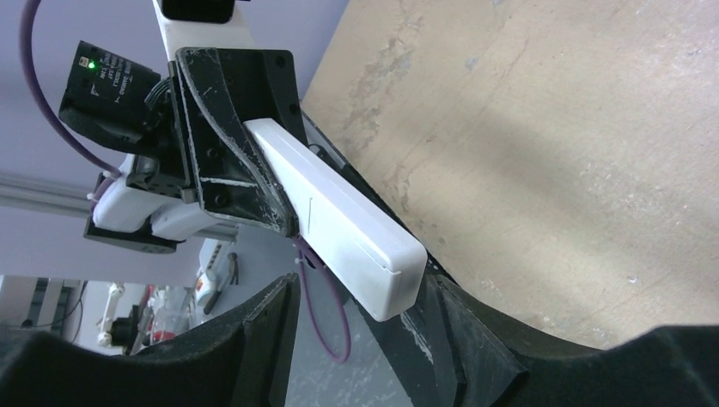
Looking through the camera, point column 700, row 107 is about 23 centimetres away.
